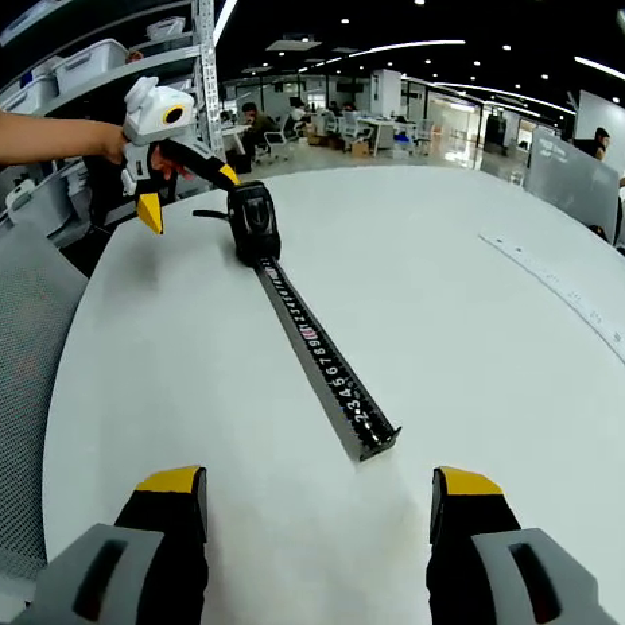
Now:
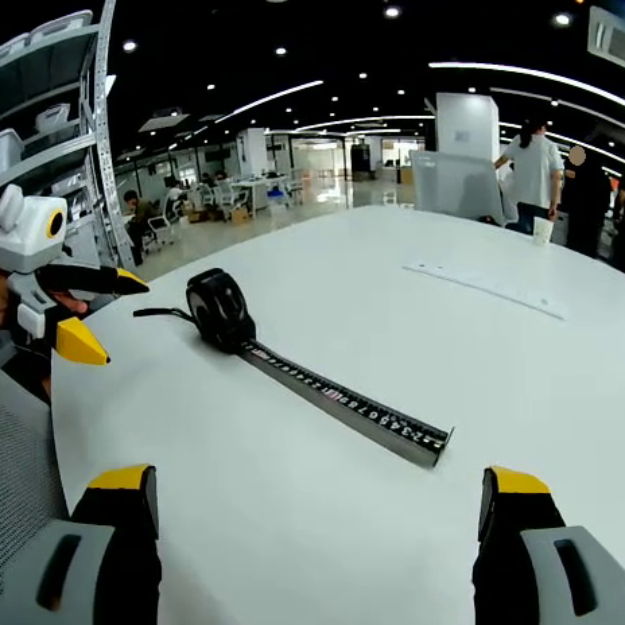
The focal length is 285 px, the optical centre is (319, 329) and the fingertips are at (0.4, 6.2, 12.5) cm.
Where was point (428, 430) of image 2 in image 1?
[376, 416]
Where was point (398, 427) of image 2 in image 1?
[347, 396]
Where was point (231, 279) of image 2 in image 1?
[266, 193]
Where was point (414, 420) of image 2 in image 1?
[368, 397]
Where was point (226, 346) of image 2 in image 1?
[246, 257]
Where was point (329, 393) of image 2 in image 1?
[305, 331]
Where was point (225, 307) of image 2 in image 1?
[250, 218]
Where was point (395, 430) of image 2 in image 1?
[342, 398]
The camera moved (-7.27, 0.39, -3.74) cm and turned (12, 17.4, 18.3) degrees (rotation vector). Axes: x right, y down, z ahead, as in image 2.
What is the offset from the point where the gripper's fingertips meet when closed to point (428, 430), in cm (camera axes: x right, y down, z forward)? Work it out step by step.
Same point in image 1: (376, 416)
Lens distortion: too large to triangulate
Depth by eye ≈ 18.9 cm
Right of the camera ≈ 8.0 cm
Down from the camera ≈ 7.4 cm
Offset = (right, down, depth) − fingertips = (8.0, 7.4, 18.9) − (0.4, 6.2, 12.5) = (7.6, 1.2, 6.4) cm
Is that point where the fingertips would close? no
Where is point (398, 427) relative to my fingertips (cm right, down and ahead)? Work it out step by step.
Same point in image 1: (347, 396)
Lens distortion: small
With the camera's turn undone = (347, 396) rotated by (-12, -17.4, -18.3) degrees = (291, 464)
Parallax in x = 291 − 398 = -107 px
Pixels from centre = 291 − 319 = -28 px
Depth = (focal length × move right − pixels from centre × move ahead) / parallax = (285 × (-7.27) − (-28) × (-3.74)) / (-107) = (-2071.95 − 104.72) / (-107) = -2176.67 / (-107) = 20.3 cm
Right of the camera ≈ 6.0 cm
Down from the camera ≈ 7.5 cm
Offset = (right, down, depth) − fingertips = (6.0, 7.5, 20.3) − (0.4, 6.2, 12.5) = (5.6, 1.3, 7.8) cm
Is that point where the fingertips would close? no
